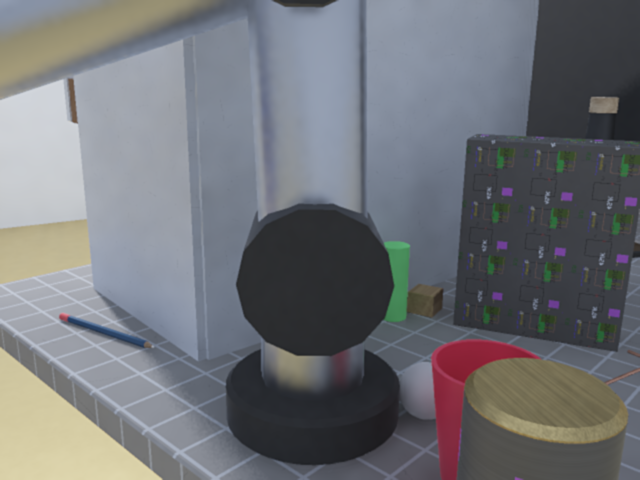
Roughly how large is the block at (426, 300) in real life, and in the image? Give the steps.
Actual size: about 3.7 cm
Opposite edges: (407, 297), (441, 303)
Apparent size = sqrt((441 - 407)^2 + (303 - 297)^2) = 35 px
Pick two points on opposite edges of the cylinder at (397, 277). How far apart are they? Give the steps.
Actual size: about 8.6 cm
Opposite edges: (397, 241), (397, 321)
Apparent size = 321 - 241 = 80 px
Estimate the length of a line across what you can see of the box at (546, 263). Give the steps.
Actual size: about 19.8 cm
Opposite edges: (541, 339), (555, 138)
Apparent size = sqrt((555 - 541)^2 + (339 - 138)^2) = 201 px
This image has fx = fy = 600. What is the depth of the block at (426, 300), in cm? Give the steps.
Depth = focal length * actual size / apparent size = 600 * 3.7 / 35 = 63.4 cm
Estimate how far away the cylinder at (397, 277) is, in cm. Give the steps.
Depth = focal length * actual size / apparent size = 600 * 8.6 / 80 = 64.5 cm
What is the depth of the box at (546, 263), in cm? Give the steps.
Depth = focal length * actual size / apparent size = 600 * 19.8 / 201 = 59.1 cm
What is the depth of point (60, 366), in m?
0.54
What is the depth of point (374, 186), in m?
0.65
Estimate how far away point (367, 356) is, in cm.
48.8
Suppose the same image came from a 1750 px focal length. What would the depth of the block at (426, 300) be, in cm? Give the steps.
Depth = focal length * actual size / apparent size = 1750 * 3.7 / 35 = 185.0 cm
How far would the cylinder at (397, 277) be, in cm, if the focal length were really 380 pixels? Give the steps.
Depth = focal length * actual size / apparent size = 380 * 8.6 / 80 = 40.9 cm
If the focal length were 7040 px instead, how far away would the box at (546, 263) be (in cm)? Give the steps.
Depth = focal length * actual size / apparent size = 7040 * 19.8 / 201 = 693.5 cm
